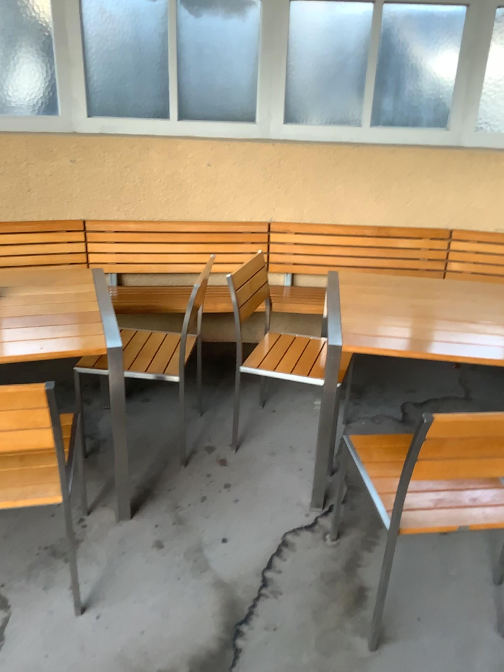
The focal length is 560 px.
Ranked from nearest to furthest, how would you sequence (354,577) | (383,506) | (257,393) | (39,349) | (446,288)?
(383,506) < (39,349) < (354,577) < (446,288) < (257,393)

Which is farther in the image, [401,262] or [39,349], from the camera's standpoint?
[401,262]

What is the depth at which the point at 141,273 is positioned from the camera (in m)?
3.04

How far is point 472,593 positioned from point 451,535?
0.25 metres

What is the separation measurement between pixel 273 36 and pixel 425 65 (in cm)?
89

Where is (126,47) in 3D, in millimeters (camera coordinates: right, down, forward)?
(-702, -1581, 3121)

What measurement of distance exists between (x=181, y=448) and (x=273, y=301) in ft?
3.69

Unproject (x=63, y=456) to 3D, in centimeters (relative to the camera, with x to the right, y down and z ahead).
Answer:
(-64, 43, 188)

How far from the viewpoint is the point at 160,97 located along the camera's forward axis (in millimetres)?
3238

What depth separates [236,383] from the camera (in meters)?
2.66

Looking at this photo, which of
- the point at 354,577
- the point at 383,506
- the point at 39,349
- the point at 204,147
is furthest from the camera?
the point at 204,147

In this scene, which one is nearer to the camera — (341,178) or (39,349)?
(39,349)

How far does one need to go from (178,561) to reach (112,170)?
220 cm

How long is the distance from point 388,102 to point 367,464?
7.73ft

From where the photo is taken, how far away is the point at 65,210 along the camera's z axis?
3211 millimetres

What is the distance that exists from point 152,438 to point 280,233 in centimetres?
148

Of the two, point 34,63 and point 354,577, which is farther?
point 34,63

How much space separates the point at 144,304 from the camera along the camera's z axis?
3.16 metres

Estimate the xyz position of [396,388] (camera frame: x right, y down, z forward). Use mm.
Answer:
(839, 346, 3205)

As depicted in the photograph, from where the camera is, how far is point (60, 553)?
1963 millimetres

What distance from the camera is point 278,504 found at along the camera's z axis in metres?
2.26

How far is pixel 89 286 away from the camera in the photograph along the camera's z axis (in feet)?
7.75

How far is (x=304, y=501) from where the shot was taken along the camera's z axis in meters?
2.28
